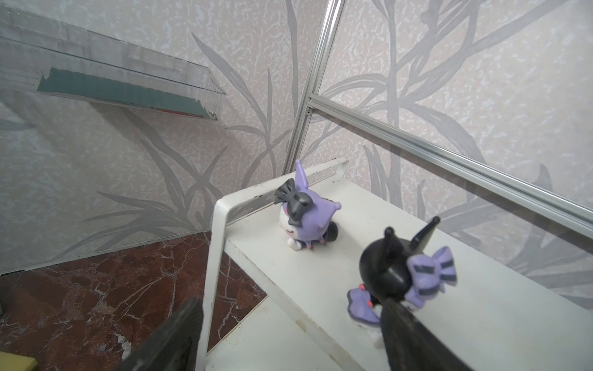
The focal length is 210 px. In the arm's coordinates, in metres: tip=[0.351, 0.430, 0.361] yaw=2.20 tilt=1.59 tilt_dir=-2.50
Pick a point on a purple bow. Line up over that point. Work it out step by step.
Purple bow: pixel (426, 275)
Where the gripper would land: (278, 327)
Offset right in the picture ≈ 0.052 m
Offset up in the picture ≈ 0.000 m
Picture right, in the arm's axes = (cos(yaw), sin(yaw)) = (cos(2.20), sin(2.20)) = (-0.589, 0.808)
Picture up, in the arm's axes = (-sin(yaw), cos(yaw)) = (-0.808, -0.589)
Move = offset right · picture right + offset up · picture up = 0.052 · (-0.589, 0.808) + 0.000 · (-0.808, -0.589) = (-0.031, 0.042) m
Target = tip + move = (0.351, 0.430) + (-0.031, 0.042) = (0.320, 0.472) m
Length of the move = √((-0.031)² + 0.042²) = 0.052 m
Lined up before the move (within 0.02 m)? 0.052 ≥ 0.02, so no
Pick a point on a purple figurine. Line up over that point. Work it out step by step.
Purple figurine: pixel (305, 218)
Where the gripper would land: (278, 327)
Offset right in the picture ≈ 0.007 m
Offset up in the picture ≈ 0.046 m
Picture right, in the arm's axes = (cos(yaw), sin(yaw)) = (cos(2.20), sin(2.20)) = (-0.589, 0.808)
Picture up, in the arm's axes = (-sin(yaw), cos(yaw)) = (-0.808, -0.589)
Move = offset right · picture right + offset up · picture up = 0.007 · (-0.589, 0.808) + 0.046 · (-0.808, -0.589) = (-0.041, -0.021) m
Target = tip + move = (0.351, 0.430) + (-0.041, -0.021) = (0.310, 0.409) m
Length of the move = √((-0.041)² + (-0.021)²) = 0.046 m
Lined up before the move (within 0.02 m)? 0.046 ≥ 0.02, so no
